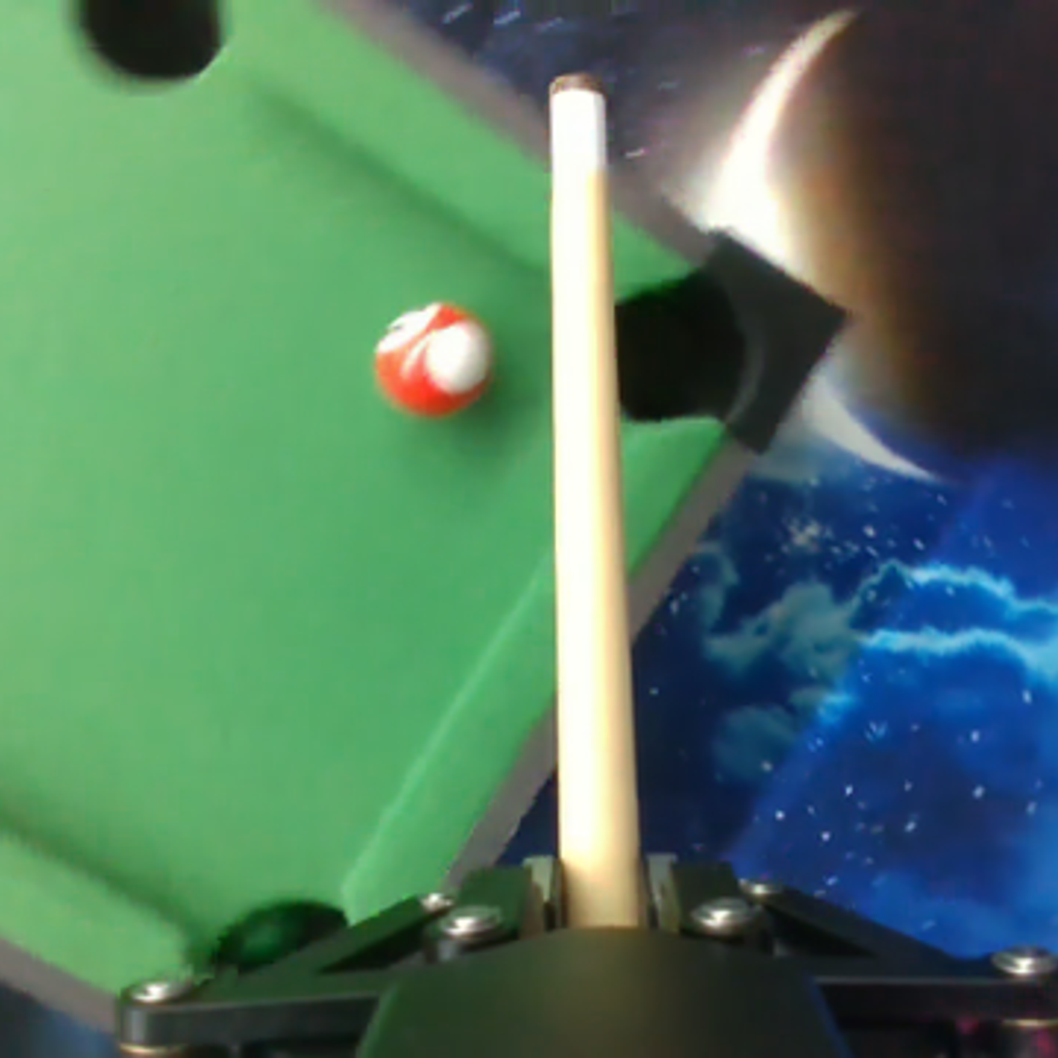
the pool ball width (cm) = 2.7
shallower of the pool ball and the pale wooden cue stick = pale wooden cue stick
the miniature pool table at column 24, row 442 depth (from camera) (cm) = 30.9
